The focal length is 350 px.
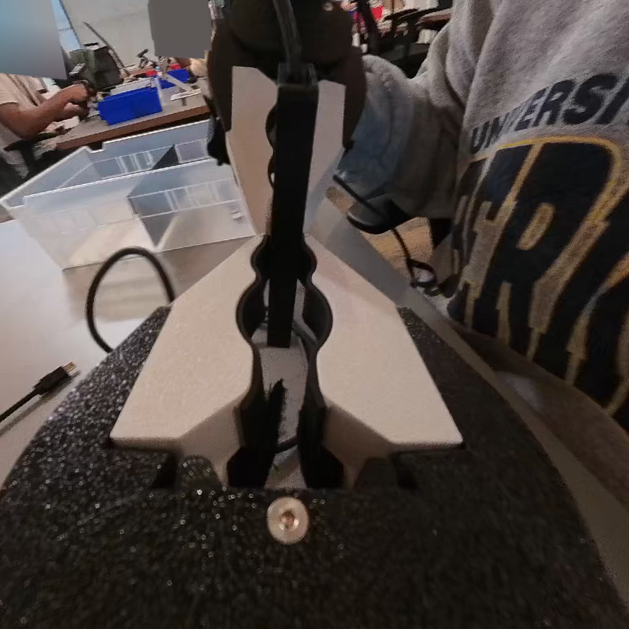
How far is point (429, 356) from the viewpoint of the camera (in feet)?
0.28

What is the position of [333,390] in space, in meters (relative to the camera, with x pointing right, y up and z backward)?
(0.003, -0.015, -0.076)

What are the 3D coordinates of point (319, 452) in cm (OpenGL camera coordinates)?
(0.1, -7.5, -21.0)

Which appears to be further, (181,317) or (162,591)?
(181,317)

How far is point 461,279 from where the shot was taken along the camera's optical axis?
0.26 metres

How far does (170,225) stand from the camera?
0.38m

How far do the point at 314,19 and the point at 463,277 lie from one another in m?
0.19

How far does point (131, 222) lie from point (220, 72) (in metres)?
0.26

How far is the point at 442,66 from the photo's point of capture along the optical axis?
0.29 meters

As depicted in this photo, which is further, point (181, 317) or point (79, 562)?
point (181, 317)

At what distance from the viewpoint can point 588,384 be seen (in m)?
0.18

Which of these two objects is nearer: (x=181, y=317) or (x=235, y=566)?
(x=235, y=566)

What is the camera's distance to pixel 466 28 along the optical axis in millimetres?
251

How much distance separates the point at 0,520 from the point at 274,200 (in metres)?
0.08

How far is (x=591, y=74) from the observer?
15.5 centimetres

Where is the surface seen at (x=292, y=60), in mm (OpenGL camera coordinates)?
(-6, 69, -88)

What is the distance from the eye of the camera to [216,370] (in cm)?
7.7

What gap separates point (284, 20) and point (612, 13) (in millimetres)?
151

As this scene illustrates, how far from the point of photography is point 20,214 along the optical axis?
13.92 inches

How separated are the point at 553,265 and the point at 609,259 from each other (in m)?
0.03

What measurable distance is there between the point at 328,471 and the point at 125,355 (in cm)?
15.3
